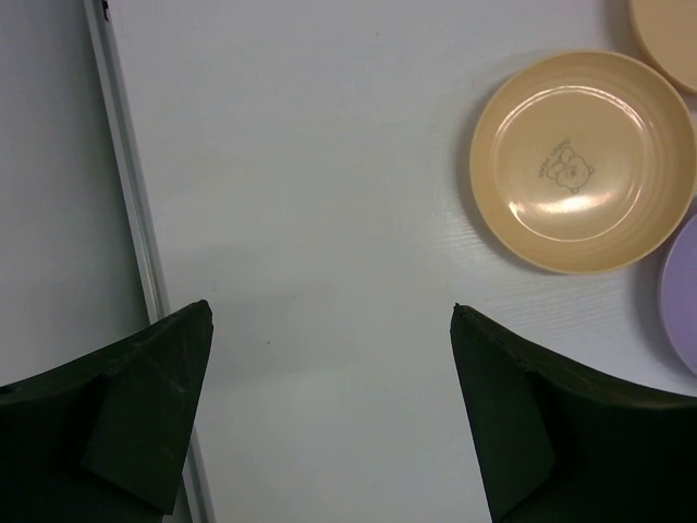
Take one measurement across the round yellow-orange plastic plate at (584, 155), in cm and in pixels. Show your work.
Real size ≈ 19.6 cm
Opposite edges: (583, 51), (583, 272)
Size in the image = 272 − 51 = 221 px
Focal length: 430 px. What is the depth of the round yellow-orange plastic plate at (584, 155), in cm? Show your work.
Depth = focal length × real size ÷ size in the image = 430 × 19.6 ÷ 221 = 38.1 cm
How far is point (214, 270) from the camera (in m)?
0.421
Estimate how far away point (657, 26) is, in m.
0.380
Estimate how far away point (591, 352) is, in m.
0.403
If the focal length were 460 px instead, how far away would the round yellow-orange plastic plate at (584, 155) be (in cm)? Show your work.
Depth = focal length × real size ÷ size in the image = 460 × 19.6 ÷ 221 = 40.8 cm
